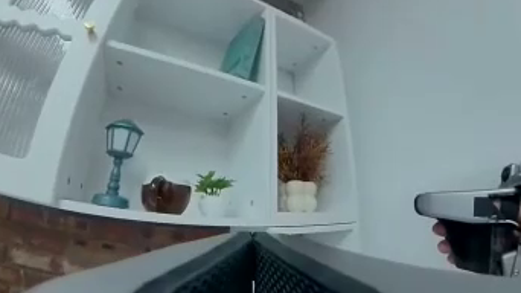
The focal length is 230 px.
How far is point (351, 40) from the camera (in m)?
1.04
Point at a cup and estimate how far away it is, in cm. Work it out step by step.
Position in the image: (168, 196)
Opposite edges: (142, 191), (189, 199)
Size in the image = sqrt((189 - 142)^2 + (199 - 191)^2) = 48 px
Actual size ≈ 9.0 cm
Distance = focal length * actual size / size in the image = 230 * 9.0 / 48 = 43.1 cm
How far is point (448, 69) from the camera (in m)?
0.62
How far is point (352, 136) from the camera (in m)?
0.92
